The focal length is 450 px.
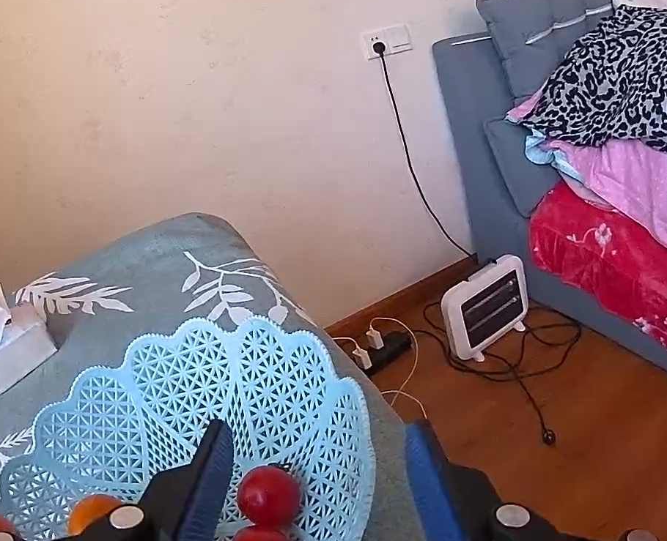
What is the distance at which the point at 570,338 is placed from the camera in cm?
123.4

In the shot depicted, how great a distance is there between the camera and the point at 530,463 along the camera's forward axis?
92.7 centimetres

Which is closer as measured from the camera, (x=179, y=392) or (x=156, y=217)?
(x=179, y=392)

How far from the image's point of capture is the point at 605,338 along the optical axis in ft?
3.876

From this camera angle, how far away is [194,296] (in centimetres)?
42.1

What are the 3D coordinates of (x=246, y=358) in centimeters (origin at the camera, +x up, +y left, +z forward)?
(-4.7, 4.7, 23.9)

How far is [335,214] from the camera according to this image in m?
1.405

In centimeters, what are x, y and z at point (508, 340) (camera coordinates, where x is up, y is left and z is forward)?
(-20.8, -54.5, 131.7)

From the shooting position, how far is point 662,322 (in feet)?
2.961

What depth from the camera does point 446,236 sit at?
1603 mm

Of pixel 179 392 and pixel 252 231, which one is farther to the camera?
pixel 252 231

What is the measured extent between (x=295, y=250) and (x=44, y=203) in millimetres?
757

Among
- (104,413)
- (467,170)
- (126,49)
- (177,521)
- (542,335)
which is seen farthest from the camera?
(467,170)

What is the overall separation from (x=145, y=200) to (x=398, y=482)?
1144mm

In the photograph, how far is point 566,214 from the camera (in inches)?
46.33

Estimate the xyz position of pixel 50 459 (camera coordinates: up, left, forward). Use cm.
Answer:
(-10.8, 16.8, 21.2)

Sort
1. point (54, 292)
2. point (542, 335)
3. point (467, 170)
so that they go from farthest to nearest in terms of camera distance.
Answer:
1. point (467, 170)
2. point (542, 335)
3. point (54, 292)

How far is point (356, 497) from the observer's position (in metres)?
0.146

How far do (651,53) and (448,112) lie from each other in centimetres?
72.3

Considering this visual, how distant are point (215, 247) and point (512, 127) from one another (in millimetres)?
1085

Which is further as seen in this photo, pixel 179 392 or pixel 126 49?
pixel 126 49

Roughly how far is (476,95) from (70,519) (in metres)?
1.492

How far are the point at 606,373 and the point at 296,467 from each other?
1.182 meters
